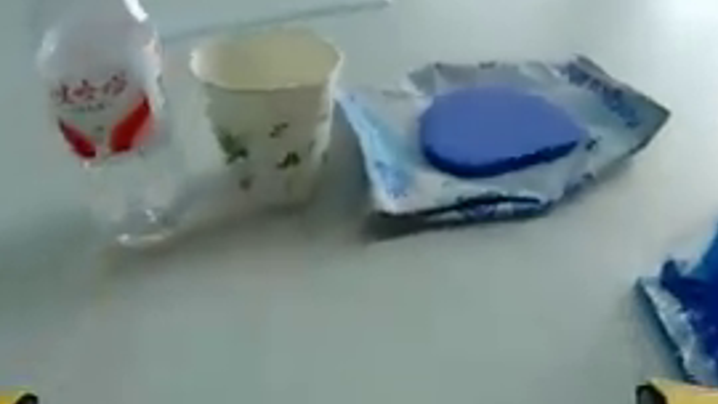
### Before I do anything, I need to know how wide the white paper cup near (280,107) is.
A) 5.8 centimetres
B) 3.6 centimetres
A

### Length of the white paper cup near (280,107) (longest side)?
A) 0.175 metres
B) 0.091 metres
B

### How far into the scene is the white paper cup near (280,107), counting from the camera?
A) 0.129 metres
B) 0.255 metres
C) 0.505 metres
B

